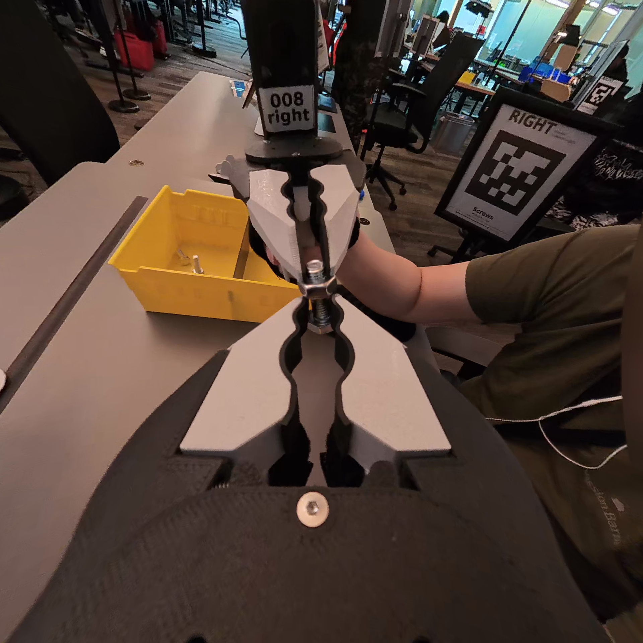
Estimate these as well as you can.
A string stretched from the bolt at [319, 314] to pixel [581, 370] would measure 0.370 m.
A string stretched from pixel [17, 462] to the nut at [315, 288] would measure 0.379 m.
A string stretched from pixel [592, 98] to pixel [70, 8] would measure 5.361 m.
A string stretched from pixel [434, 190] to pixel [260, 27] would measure 3.185 m.
